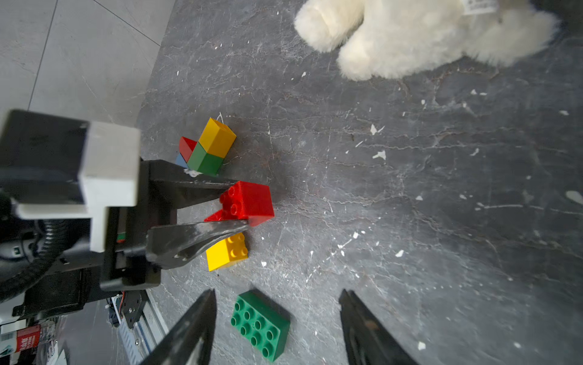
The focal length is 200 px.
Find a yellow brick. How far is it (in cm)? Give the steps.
Pixel: (217, 137)
Endpoints: (209, 153), (224, 124)
Size in the image = sqrt((224 - 209)^2 + (153 - 124)^2) = 33 px
Actual size: about 4.3 cm
Distance = focal length * actual size / size in the image = 200 * 4.3 / 33 = 26.1 cm
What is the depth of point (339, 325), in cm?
18.7
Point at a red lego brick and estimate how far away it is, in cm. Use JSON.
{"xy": [246, 200], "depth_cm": 18.8}
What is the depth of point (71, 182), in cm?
8.7
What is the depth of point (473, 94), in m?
0.155
